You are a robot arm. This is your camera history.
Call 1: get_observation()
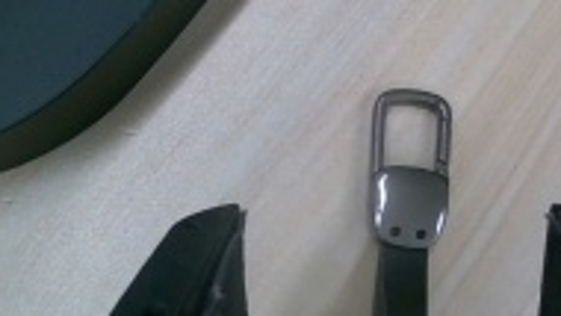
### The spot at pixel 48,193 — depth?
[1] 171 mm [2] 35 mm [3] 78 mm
[1] 171 mm

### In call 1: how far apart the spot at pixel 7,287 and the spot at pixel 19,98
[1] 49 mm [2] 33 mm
[1] 49 mm

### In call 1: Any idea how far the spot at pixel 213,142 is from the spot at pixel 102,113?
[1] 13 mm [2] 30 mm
[2] 30 mm

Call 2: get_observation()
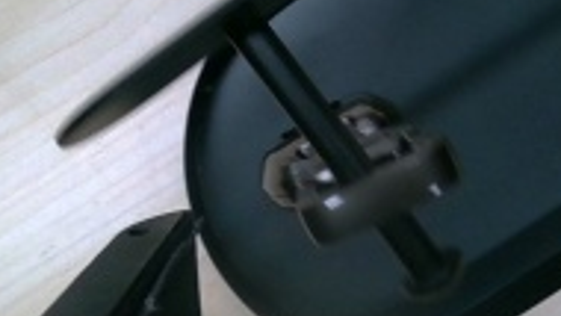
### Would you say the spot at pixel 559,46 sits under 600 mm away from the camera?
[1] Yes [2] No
[1] Yes

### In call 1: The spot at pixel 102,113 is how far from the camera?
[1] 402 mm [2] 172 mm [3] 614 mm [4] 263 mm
[2] 172 mm

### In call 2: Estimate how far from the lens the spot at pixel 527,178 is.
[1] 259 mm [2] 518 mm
[1] 259 mm

